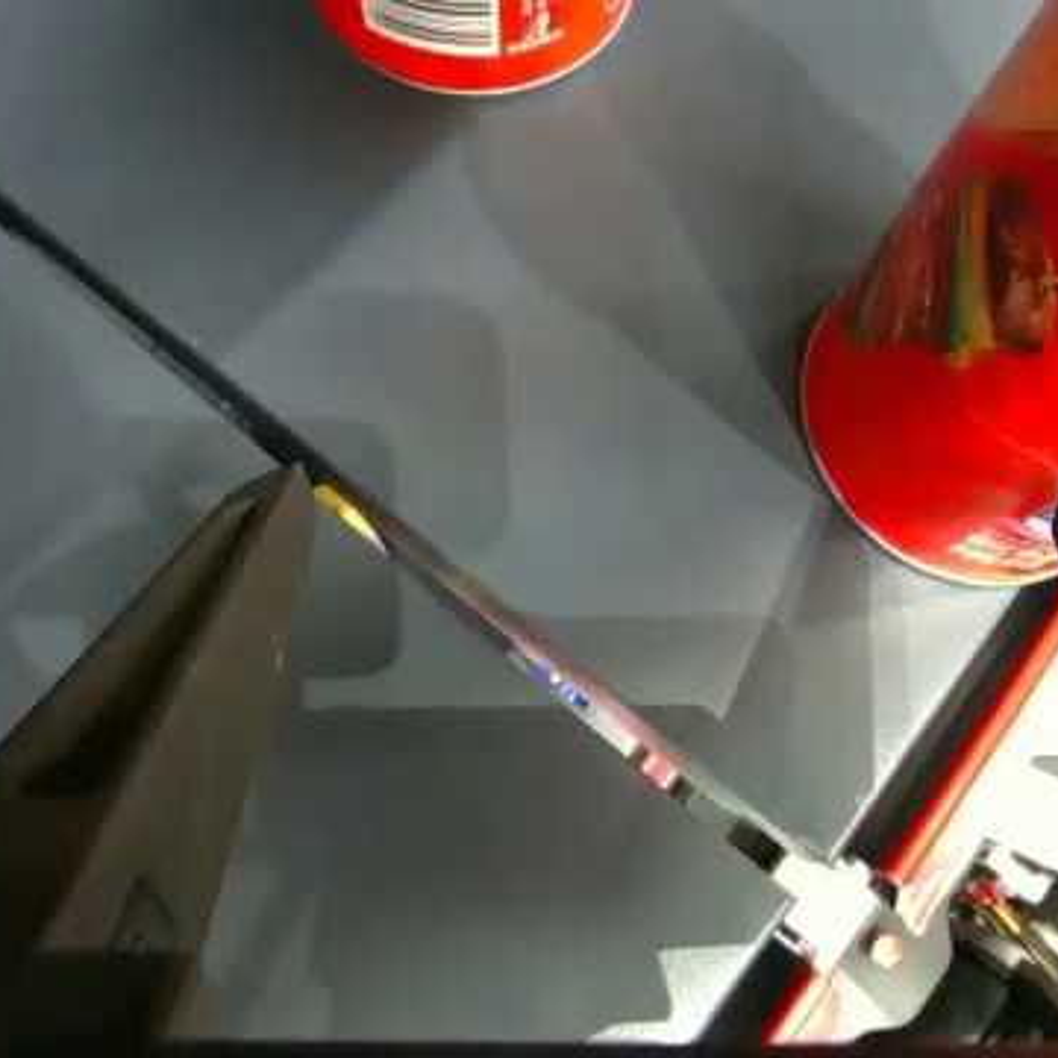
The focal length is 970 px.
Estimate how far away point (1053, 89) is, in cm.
10.0
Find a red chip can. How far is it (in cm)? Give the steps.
Location: (459, 45)
Opposite edges: (351, 47), (601, 47)
Size in the image = 601 − 351 = 250 px
Real size ≈ 4.7 cm
Distance = focal length × real size / size in the image = 970 × 4.7 / 250 = 18.2 cm
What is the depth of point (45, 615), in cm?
15.8
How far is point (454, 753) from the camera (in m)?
0.159
